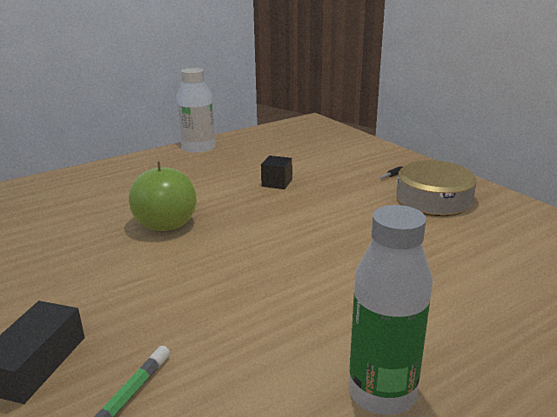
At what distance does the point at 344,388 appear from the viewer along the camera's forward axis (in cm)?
37.8

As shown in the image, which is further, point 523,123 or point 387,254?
point 523,123

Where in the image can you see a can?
[436, 188]

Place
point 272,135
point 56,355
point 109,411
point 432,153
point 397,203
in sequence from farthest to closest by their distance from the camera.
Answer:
1. point 432,153
2. point 272,135
3. point 397,203
4. point 56,355
5. point 109,411

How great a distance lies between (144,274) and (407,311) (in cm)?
27.1

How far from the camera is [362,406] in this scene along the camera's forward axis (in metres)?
0.362

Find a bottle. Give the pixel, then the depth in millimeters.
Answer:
(195, 112), 758 millimeters

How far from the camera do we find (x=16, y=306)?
46.6cm

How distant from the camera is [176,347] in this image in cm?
41.7

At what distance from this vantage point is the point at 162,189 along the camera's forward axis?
1.782 feet

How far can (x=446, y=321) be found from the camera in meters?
0.442

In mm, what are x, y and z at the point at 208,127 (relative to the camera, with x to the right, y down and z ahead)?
(-98, -114, 776)

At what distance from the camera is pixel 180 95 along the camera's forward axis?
29.76 inches

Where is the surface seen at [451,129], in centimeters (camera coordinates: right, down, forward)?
(28.5, -13.1, 91.0)

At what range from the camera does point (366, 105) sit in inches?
147.35

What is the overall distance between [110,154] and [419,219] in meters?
0.784

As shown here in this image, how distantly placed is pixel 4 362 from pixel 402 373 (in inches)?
10.15

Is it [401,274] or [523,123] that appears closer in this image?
[401,274]

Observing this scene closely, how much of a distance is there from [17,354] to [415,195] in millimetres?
411
